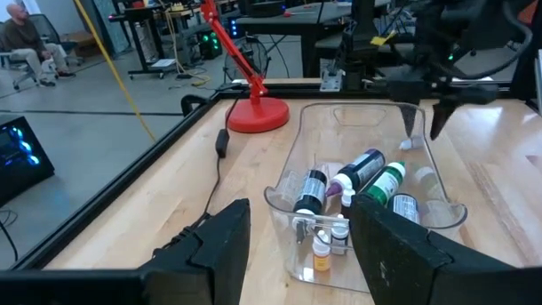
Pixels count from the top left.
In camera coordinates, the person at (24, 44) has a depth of 4.30 meters.
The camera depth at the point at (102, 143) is 2.48 meters.
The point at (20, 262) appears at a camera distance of 0.33 meters.
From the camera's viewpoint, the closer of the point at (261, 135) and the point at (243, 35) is the point at (261, 135).
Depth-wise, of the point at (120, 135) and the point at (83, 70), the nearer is the point at (120, 135).
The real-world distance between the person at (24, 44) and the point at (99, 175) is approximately 3.80 meters.
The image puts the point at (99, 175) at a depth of 2.04 meters.
